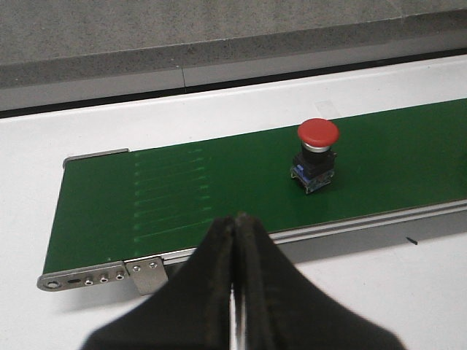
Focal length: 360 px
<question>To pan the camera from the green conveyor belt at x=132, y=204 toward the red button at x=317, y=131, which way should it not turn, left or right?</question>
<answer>left</answer>
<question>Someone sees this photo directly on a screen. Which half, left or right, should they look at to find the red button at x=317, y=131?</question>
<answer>right</answer>
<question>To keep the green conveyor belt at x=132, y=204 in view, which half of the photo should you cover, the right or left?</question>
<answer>right</answer>
